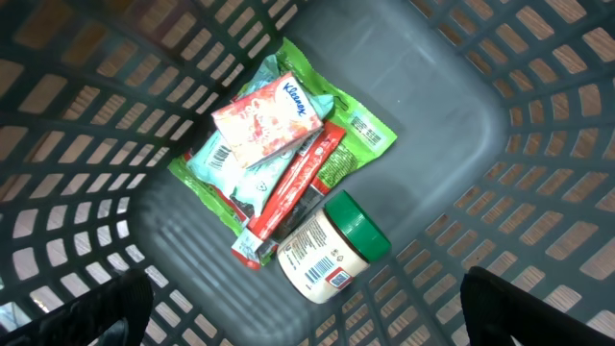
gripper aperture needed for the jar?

roughly 0.061 m

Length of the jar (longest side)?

roughly 0.085 m

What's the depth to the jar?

roughly 0.252 m

